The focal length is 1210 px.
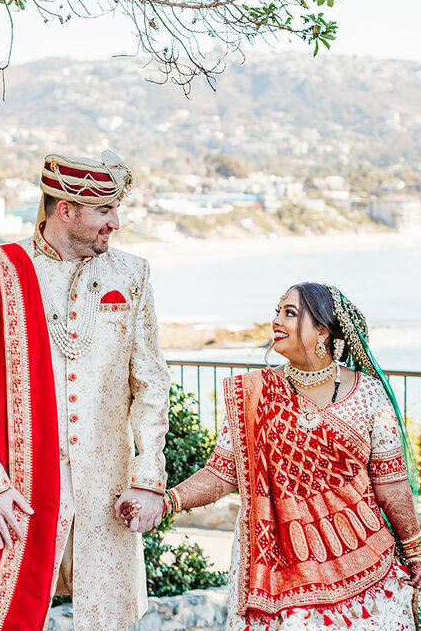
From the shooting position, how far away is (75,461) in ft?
12.1

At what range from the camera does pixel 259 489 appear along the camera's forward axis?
3.84m

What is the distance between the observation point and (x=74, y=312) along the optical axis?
12.3ft

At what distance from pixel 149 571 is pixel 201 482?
9.58 ft

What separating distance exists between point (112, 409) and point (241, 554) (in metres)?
0.62

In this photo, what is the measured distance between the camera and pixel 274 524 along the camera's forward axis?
12.6 feet

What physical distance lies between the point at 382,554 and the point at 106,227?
134 centimetres

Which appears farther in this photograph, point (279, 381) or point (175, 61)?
point (175, 61)

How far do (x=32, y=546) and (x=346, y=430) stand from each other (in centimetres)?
103

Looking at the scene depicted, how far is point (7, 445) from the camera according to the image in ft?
11.9

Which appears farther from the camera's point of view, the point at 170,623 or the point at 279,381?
the point at 170,623

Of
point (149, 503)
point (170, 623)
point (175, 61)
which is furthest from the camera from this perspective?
point (170, 623)

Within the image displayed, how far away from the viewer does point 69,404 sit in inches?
146

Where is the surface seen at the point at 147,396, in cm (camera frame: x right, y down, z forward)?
(-20, 25, 380)

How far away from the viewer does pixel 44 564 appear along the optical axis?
3.60 meters

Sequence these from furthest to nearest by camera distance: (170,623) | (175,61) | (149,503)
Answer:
(170,623), (175,61), (149,503)

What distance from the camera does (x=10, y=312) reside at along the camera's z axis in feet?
12.0

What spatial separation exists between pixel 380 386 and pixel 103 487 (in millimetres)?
954

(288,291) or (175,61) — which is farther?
(175,61)

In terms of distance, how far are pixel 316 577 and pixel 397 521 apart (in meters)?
0.36

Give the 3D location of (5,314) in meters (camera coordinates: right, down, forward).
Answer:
(-0.62, 0.00, 3.66)

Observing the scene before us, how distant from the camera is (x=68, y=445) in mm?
3701

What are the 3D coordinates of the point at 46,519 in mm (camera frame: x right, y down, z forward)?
(-488, 607, 3610)
